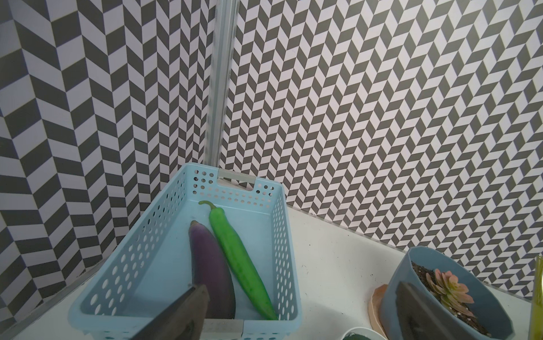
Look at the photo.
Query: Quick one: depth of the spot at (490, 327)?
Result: Approximately 23.0 cm.
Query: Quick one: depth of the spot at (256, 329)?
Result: Approximately 18.8 cm.
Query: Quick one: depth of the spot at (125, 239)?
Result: Approximately 23.4 cm.
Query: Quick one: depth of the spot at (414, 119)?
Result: Approximately 40.4 cm.
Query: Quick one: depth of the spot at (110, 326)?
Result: Approximately 17.0 cm.
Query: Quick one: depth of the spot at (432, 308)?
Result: Approximately 6.3 cm.
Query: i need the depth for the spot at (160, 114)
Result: It's 37.5 cm away.
